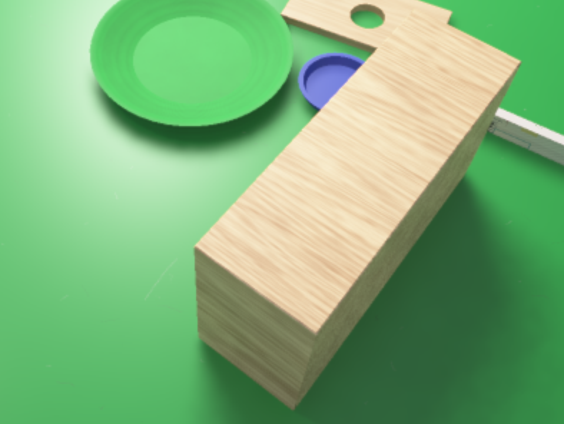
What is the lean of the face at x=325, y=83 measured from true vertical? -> roughly 90°
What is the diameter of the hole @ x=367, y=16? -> roughly 32 millimetres
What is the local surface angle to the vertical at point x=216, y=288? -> roughly 0°
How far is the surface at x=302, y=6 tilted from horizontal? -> roughly 0°
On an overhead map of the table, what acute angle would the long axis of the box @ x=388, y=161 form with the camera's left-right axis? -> roughly 54°
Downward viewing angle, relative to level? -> roughly 58°
